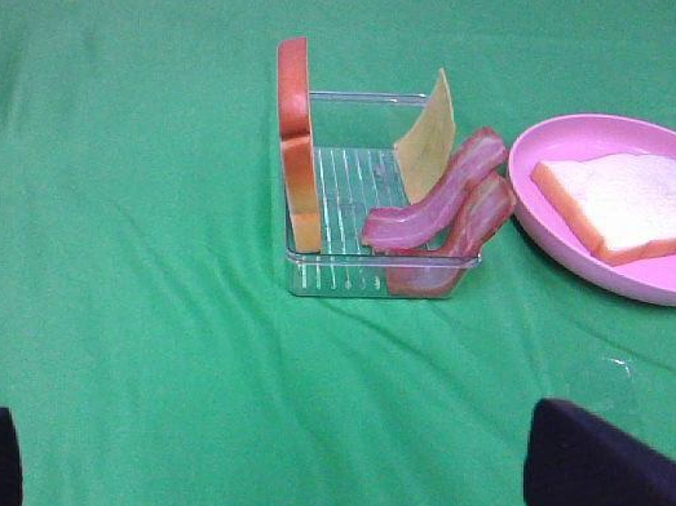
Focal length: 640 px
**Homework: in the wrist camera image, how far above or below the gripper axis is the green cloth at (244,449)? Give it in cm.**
15.9 centimeters down

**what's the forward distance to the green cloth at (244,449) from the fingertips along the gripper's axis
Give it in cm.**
Around 22.1 centimeters

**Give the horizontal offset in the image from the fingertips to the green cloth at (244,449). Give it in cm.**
1.4 centimeters left

